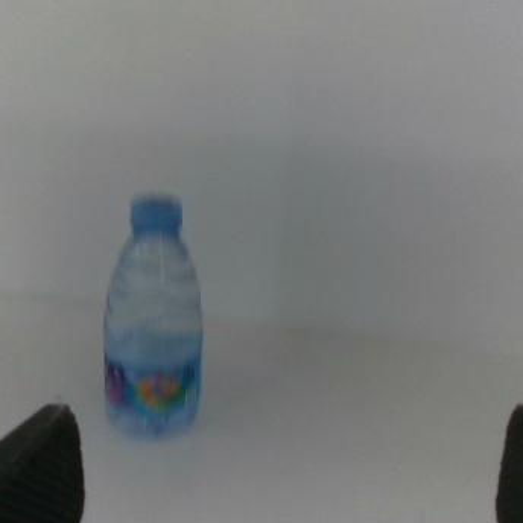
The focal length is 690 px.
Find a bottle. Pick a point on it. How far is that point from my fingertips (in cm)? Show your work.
Where the fingertips would meet: at (287, 462), depth ≈ 11.9 cm
Bottle: at (154, 342), depth ≈ 43.9 cm
Forward = object depth - fingertip depth = 43.9 - 11.9 = 32.0 cm
Right of the fingertips ≈ -6.6 cm
Down from the fingertips ≈ 1.0 cm
Total distance = √(forward² + right² + down²) = √(32.0² + (-6.6)² + 1.0²) = 32.7 cm
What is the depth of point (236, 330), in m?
0.632
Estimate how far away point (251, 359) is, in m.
0.585
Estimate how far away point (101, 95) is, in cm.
58.1
